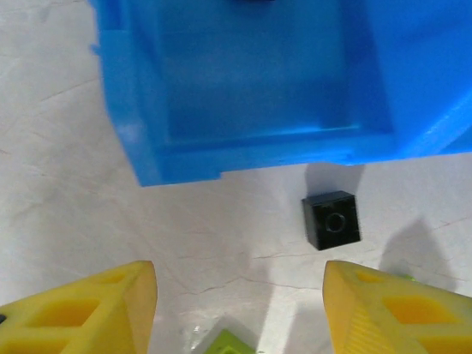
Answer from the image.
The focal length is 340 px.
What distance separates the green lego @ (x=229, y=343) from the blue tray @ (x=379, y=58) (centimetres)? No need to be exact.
About 21 cm apart.
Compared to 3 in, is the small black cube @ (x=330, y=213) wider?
No
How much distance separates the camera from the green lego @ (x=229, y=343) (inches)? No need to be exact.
Close to 9 in.
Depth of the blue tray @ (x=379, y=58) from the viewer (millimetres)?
Maybe 193 mm.
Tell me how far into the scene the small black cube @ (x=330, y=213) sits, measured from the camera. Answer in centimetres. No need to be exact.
It's about 22 cm away.
